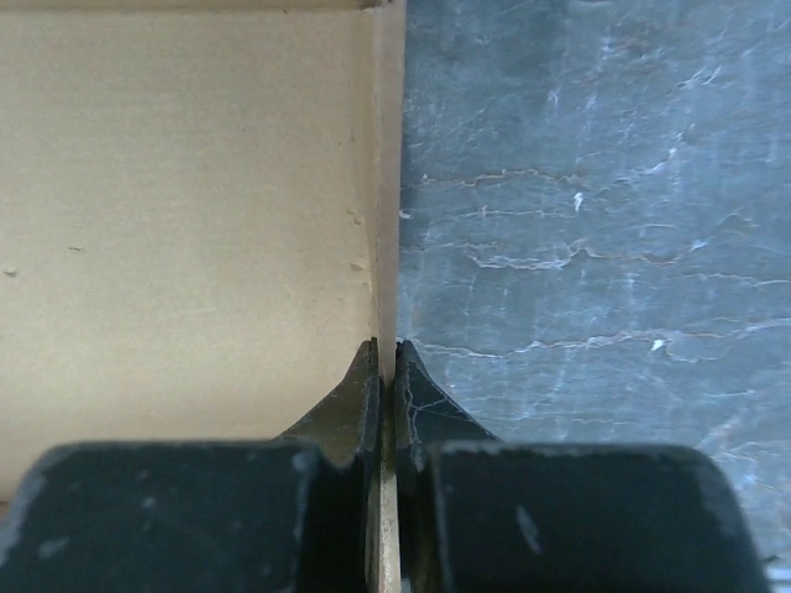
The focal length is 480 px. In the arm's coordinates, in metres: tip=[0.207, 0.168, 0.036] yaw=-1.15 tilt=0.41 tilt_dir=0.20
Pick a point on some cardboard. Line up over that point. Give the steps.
Cardboard: at (199, 159)
Going straight down, the gripper lands at: (383, 311)
Gap right in the image ≈ -0.053 m
Gap up in the image ≈ 0.055 m
Image right, in the arm's axes = (cos(yaw), sin(yaw)) = (cos(-1.15), sin(-1.15)) = (0.408, -0.913)
Image up, in the arm's axes = (-sin(yaw), cos(yaw)) = (0.913, 0.408)
Move = gap right * image right + gap up * image up = -0.053 * (0.408, -0.913) + 0.055 * (0.913, 0.408) = (0.029, 0.071) m
New position = tip + move = (0.207, 0.168) + (0.029, 0.071) = (0.236, 0.239) m
Distance to move = sqrt(0.029^2 + 0.071^2) = 0.077 m
Lined up before the move (within 0.02 m)? 0.077 >= 0.02, so no
